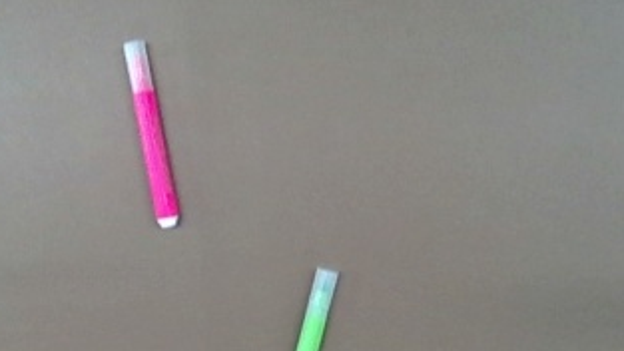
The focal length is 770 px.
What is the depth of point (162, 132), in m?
0.556
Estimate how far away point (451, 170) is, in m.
0.536
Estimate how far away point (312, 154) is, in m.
0.547
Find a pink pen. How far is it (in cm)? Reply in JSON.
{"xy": [138, 52], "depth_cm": 54.7}
